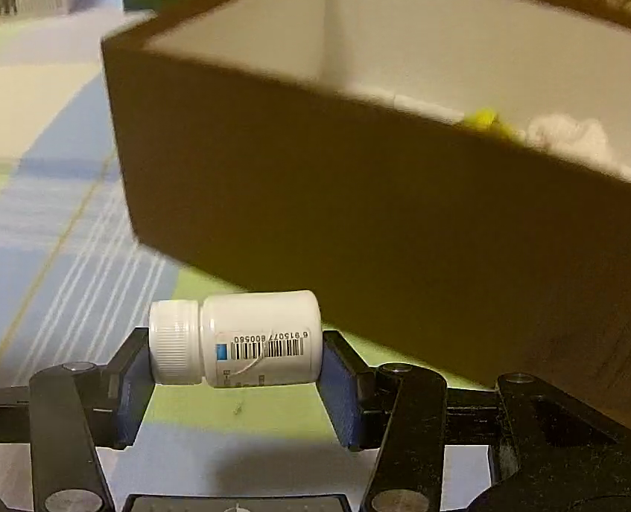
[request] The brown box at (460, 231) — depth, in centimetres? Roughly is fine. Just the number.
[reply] 20
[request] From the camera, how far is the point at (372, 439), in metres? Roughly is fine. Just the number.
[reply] 0.10
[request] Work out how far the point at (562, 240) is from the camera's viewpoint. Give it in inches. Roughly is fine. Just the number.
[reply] 7
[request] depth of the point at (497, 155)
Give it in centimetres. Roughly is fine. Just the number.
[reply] 17
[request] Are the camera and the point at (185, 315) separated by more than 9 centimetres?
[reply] yes
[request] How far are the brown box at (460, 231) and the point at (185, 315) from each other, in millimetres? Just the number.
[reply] 108
